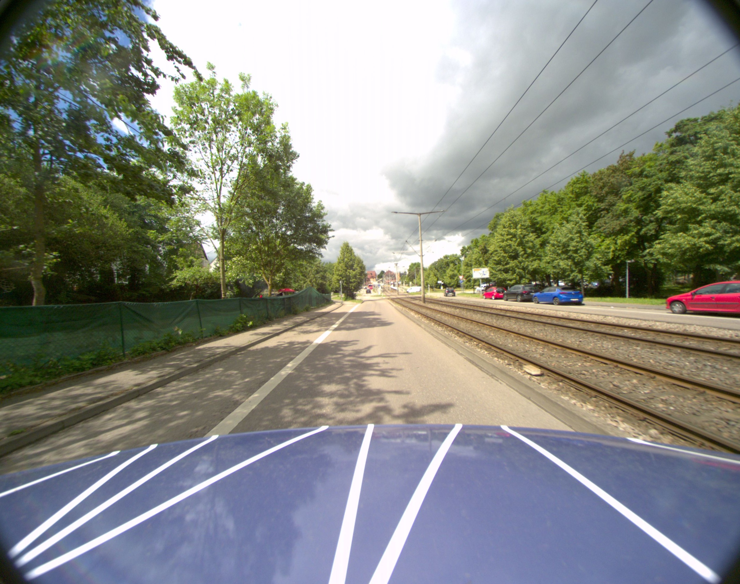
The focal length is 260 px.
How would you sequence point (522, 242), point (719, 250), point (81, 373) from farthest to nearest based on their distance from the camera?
1. point (522, 242)
2. point (719, 250)
3. point (81, 373)

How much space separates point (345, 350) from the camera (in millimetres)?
7656

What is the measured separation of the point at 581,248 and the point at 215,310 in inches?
1041

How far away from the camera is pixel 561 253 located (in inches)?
912

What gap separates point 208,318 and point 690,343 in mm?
14182

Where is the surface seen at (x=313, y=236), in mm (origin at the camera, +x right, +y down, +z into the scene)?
(-3420, -3422, 15316)

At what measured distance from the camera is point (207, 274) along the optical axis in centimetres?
1892

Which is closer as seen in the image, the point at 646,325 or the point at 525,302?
the point at 646,325

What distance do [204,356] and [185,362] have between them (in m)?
0.55

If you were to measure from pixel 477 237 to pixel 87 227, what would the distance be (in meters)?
59.4

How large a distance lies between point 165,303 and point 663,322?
1354 inches

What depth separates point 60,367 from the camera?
185 inches

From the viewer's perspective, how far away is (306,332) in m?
11.3

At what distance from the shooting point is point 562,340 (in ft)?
25.9

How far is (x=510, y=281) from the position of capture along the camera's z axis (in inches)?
1229

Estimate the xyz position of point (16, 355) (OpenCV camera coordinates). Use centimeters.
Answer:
(-585, 100, 428)

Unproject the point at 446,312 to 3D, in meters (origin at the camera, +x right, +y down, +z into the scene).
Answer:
(5.32, 1.26, 18.41)

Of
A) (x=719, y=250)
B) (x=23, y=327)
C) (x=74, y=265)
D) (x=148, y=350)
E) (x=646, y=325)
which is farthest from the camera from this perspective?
(x=74, y=265)

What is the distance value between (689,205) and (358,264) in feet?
111

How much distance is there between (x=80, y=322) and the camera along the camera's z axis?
510 centimetres

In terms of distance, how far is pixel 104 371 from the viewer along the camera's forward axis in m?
5.48

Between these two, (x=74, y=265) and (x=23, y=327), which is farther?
(x=74, y=265)

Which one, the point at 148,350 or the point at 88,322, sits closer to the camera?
the point at 88,322
